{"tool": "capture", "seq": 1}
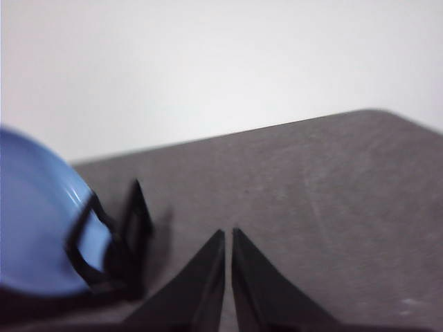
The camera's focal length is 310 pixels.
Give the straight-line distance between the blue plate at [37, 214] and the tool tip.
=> Something like 31.4 centimeters.
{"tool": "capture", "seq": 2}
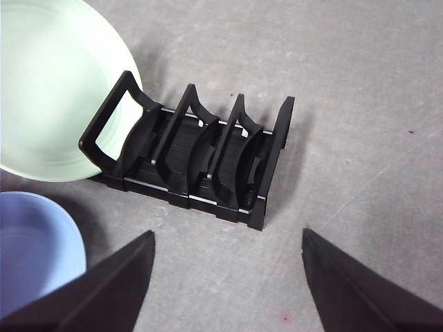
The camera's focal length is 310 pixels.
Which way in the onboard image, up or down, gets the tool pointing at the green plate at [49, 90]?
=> Up, in the image.
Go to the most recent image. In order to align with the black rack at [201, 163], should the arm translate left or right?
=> Left, judging by the image.
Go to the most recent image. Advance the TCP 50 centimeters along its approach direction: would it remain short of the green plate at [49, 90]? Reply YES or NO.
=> NO
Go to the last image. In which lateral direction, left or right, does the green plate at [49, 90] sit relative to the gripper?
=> That's left.
